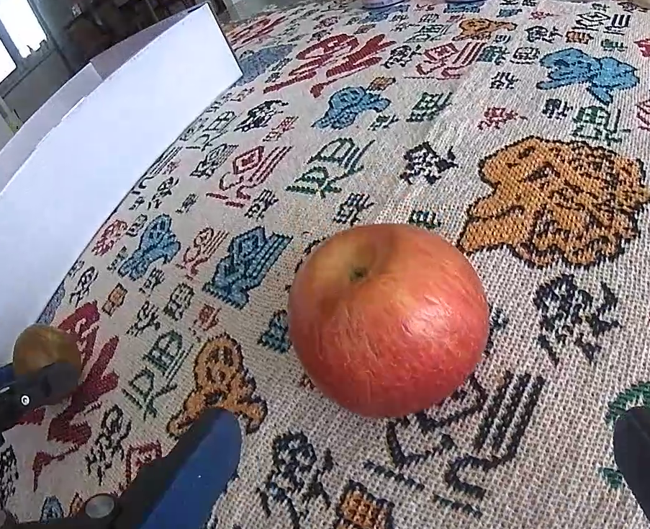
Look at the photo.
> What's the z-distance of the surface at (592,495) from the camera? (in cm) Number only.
11
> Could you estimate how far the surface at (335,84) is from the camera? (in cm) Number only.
35
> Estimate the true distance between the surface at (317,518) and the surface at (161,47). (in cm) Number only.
41
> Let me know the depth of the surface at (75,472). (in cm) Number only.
21
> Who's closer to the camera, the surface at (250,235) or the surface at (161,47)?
surface at (250,235)
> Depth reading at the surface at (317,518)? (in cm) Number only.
14
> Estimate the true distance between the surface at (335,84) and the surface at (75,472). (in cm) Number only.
34
